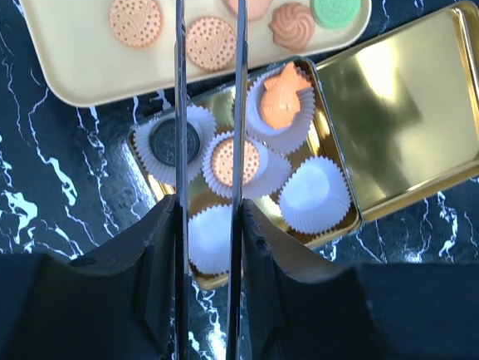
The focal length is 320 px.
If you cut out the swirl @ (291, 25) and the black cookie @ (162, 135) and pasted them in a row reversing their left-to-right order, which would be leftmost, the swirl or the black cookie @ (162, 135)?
the swirl

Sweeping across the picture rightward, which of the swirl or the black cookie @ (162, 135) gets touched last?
the swirl

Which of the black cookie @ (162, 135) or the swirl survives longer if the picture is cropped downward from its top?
the black cookie

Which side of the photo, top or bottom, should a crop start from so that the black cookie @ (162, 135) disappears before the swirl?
bottom

